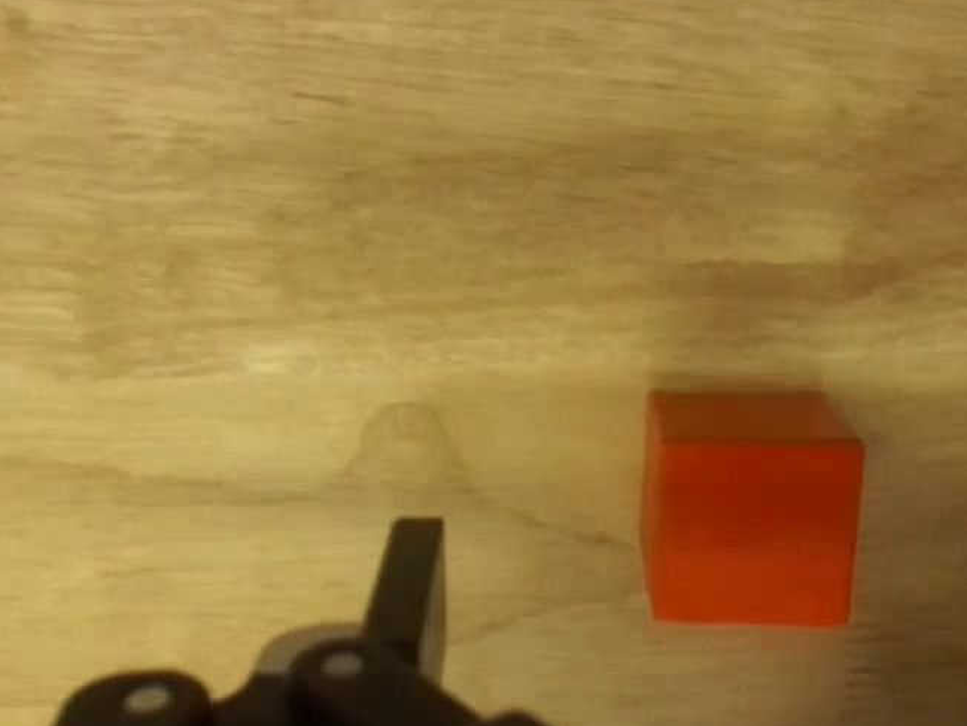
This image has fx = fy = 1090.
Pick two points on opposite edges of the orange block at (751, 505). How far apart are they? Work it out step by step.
Real size ~ 4.3 cm
Edges: (746, 624), (757, 387)
Size in pixels = sqrt((757 - 746)**2 + (624 - 387)**2) = 237 px
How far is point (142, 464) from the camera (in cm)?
20.7
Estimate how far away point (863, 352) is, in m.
0.198
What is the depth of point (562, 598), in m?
0.213
